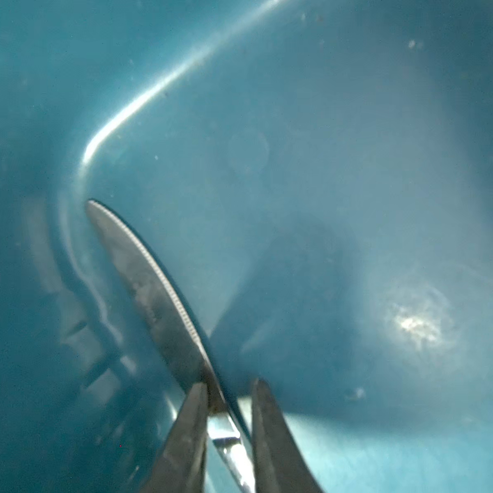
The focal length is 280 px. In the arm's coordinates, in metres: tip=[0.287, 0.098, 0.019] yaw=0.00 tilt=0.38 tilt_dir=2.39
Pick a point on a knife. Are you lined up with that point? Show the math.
Knife: at (161, 307)
Where the gripper would land: (223, 397)
Offset right in the image ≈ -0.021 m
Offset up in the image ≈ 0.028 m
Image right, in the arm's axes = (cos(yaw), sin(yaw)) = (cos(0.00), sin(0.00)) = (1.000, 0.000)
Image up, in the arm's axes = (-sin(yaw), cos(yaw)) = (0.000, 1.000)
Move = offset right * image right + offset up * image up = -0.021 * (1.000, 0.000) + 0.028 * (0.000, 1.000) = (-0.021, 0.028) m
Goal = tip + move = (0.287, 0.098) + (-0.021, 0.028) = (0.266, 0.126) m
Length of the move = sqrt((-0.021)^2 + 0.028^2) = 0.035 m
Lined up (within 0.02 m)? 0.035 >= 0.02, so no
